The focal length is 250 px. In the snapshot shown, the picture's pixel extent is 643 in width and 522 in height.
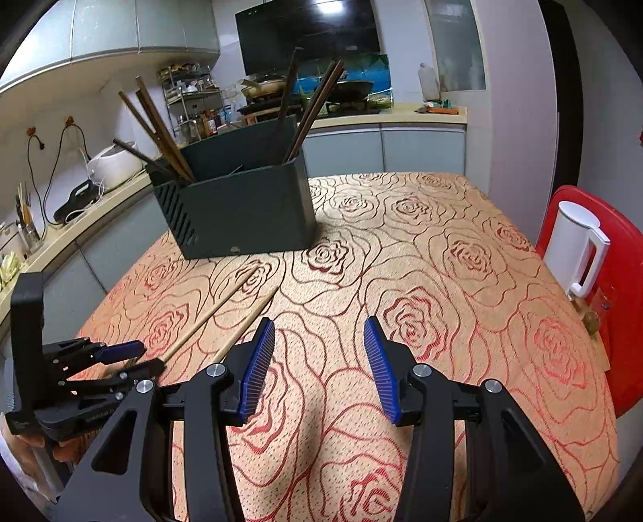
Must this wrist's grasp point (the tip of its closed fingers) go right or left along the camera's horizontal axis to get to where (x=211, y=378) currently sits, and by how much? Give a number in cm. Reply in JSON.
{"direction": "left", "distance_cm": 3.8}

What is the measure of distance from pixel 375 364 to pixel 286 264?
21.0cm

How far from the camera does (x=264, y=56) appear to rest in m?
1.10

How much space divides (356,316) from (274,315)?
7.8 cm

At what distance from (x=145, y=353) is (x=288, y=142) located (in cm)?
29.3

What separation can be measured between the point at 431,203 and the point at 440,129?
2.471 feet

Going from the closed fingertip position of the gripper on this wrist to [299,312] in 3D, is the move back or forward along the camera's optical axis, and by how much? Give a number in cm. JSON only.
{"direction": "forward", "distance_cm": 10.1}

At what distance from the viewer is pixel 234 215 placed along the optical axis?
292 mm

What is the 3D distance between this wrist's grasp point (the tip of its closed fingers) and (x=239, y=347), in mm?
48

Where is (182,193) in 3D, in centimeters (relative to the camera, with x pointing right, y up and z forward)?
(-17.8, 9.1, 27.8)

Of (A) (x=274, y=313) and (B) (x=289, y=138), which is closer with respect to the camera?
(A) (x=274, y=313)

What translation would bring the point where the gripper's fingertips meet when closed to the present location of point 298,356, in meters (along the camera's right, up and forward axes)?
(-0.018, -0.039, 0.060)

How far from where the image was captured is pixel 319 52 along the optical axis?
3.447ft

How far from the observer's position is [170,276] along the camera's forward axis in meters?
0.32

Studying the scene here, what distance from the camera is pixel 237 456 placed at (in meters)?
0.12

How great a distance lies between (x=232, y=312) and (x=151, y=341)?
0.350ft

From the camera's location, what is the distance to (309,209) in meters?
0.32

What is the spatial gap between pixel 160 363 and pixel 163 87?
5.315ft

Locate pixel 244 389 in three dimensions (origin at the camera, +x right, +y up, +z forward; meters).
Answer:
(-0.025, -0.042, 0.073)

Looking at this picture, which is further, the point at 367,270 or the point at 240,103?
the point at 240,103

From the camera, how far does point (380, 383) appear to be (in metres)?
0.09

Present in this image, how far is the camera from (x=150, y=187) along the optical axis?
2.414 ft

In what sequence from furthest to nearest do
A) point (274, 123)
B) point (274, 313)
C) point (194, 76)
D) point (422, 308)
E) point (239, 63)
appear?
1. point (239, 63)
2. point (194, 76)
3. point (274, 123)
4. point (274, 313)
5. point (422, 308)

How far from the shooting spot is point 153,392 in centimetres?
6.0

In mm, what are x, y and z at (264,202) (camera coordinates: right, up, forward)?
(-64, 70, 277)

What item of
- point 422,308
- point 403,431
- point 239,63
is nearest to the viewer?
point 403,431

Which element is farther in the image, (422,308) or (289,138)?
(289,138)
